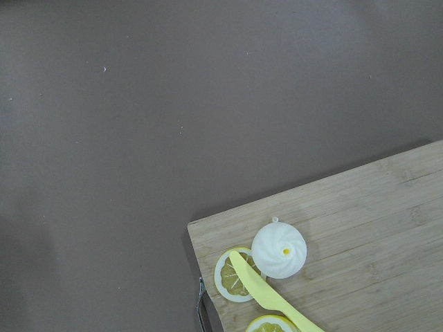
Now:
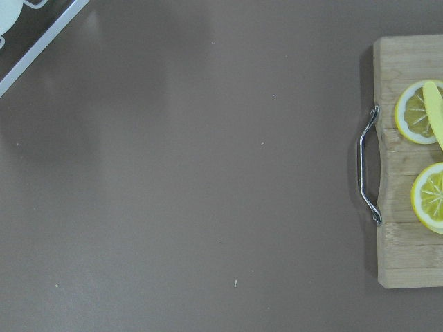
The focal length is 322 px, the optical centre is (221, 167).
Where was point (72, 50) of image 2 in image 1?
out of view
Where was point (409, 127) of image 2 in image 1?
[229, 291]
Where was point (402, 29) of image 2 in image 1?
[207, 207]
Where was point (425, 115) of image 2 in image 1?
[238, 278]
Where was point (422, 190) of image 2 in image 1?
out of view
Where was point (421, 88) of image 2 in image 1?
[228, 257]
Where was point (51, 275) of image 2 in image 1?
out of view
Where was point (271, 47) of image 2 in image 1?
[107, 249]
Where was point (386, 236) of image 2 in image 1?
out of view
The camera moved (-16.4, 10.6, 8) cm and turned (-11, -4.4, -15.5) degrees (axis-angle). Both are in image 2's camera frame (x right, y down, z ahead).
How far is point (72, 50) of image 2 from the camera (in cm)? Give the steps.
Match in image 1: out of view, so can't triangulate
Estimated depth ~ 32.5 cm
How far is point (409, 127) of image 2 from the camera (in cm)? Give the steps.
Match in image 1: (229, 291)
Lens distortion: small
Corrected for the turn = (229, 291) rotated by (11, 4.4, 15.5) degrees = (229, 226)
Parallax in x = 229 - 409 = -180 px
Pixels from centre = 229 - 221 = 8 px
Depth = (focal length * move right - pixels from centre * move ahead) / parallax = (322 * (-16.4) - 8 * 8) / (-180) = (-5280.8 - 64) / (-180) = -5344.8 / (-180) = 29.7 cm
